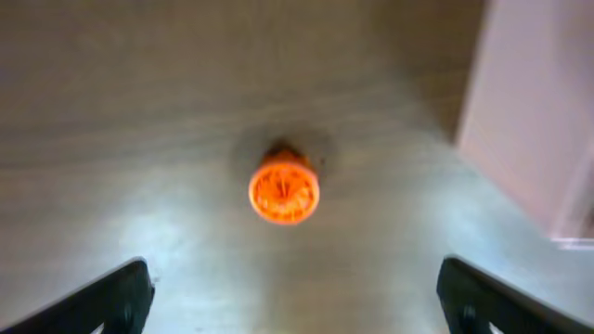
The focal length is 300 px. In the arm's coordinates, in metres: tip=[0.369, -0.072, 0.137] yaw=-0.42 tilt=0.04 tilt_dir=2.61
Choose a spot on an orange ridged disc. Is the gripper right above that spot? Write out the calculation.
Orange ridged disc: at (283, 184)
Spot straight below the gripper: (304, 129)
Error right in the picture ≈ -0.014 m
Error up in the picture ≈ -0.033 m
Picture right, in the arm's axes = (cos(yaw), sin(yaw)) = (cos(-0.42), sin(-0.42)) = (0.913, -0.408)
Picture up, in the arm's axes = (-sin(yaw), cos(yaw)) = (0.408, 0.913)
Move = error right × picture right + error up × picture up = -0.014 × (0.913, -0.408) + (-0.033) × (0.408, 0.913) = (-0.026, -0.024) m
Goal = tip + move = (0.369, -0.072) + (-0.026, -0.024) = (0.343, -0.096) m
Distance to move = √((-0.026)² + (-0.024)²) = 0.035 m
Lined up (within 0.02 m)? 0.035 ≥ 0.02, so no
